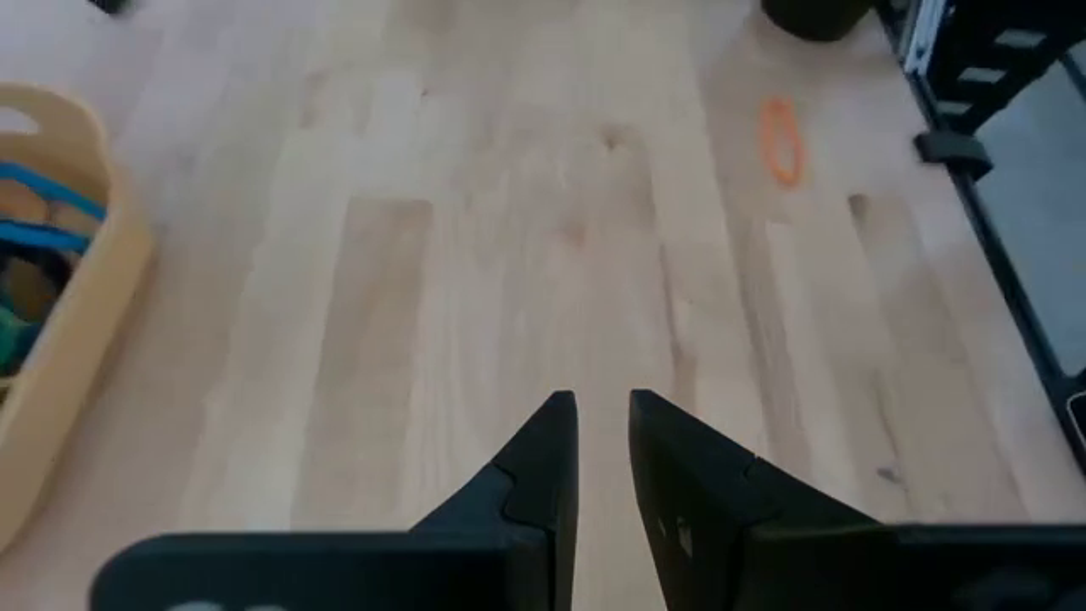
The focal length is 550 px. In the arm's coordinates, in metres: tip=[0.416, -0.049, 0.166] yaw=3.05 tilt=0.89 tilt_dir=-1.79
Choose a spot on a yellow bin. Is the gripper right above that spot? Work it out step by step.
Yellow bin: pixel (61, 150)
Spot straight below the gripper: (514, 535)
Gap right in the picture ≈ -0.225 m
Gap up in the picture ≈ 0.157 m
Picture right, in the arm's axes = (cos(yaw), sin(yaw)) = (cos(3.05), sin(3.05)) = (-0.996, 0.091)
Picture up, in the arm's axes = (-sin(yaw), cos(yaw)) = (-0.091, -0.996)
Move = gap right * picture right + gap up * picture up = -0.225 * (-0.996, 0.091) + 0.157 * (-0.091, -0.996) = (0.210, -0.177) m
New position = tip + move = (0.416, -0.049) + (0.210, -0.177) = (0.626, -0.226) m
Distance to move = sqrt(0.210^2 + (-0.177)^2) = 0.275 m
Lined up (within 0.02 m)? 0.275 >= 0.02, so no
